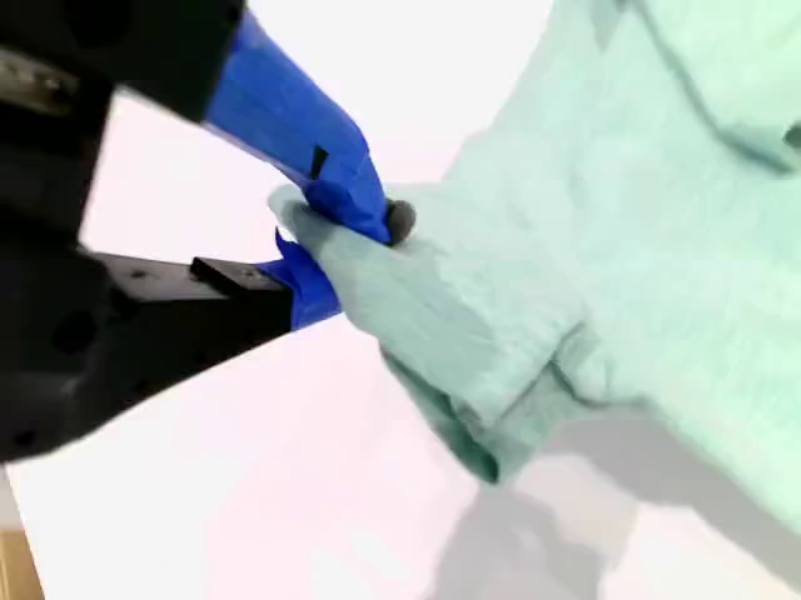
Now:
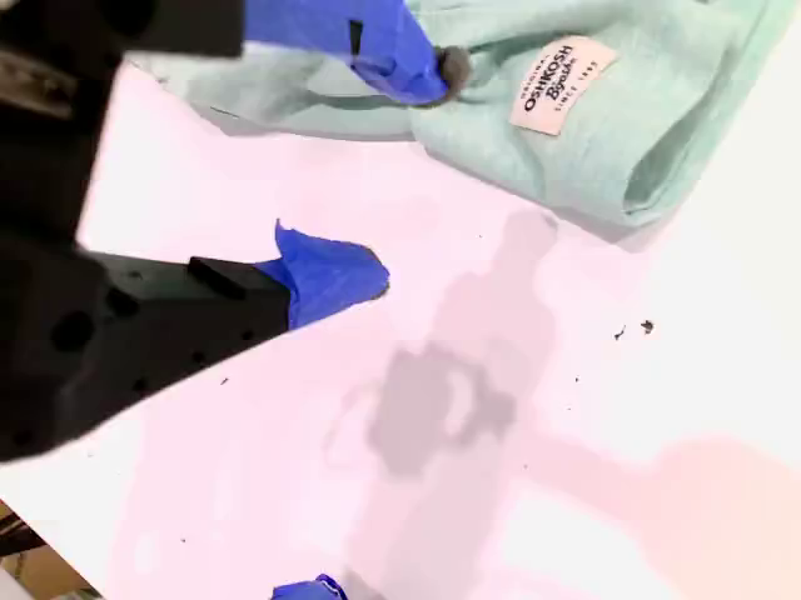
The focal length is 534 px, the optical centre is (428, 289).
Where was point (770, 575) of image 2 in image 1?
out of view
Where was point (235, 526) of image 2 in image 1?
out of view
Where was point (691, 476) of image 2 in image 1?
out of view
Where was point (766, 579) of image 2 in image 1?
out of view
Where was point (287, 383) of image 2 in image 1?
out of view
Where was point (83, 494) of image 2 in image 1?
out of view
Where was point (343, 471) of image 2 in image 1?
out of view
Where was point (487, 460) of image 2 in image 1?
out of view
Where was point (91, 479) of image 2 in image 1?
out of view
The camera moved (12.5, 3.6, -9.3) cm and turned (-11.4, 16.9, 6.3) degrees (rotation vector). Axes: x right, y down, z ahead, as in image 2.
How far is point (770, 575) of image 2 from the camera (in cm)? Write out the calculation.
In image 1: out of view, so can't triangulate
Depth: about 13.8 cm
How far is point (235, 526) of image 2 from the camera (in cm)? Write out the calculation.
In image 1: out of view, so can't triangulate
Depth: about 22.7 cm
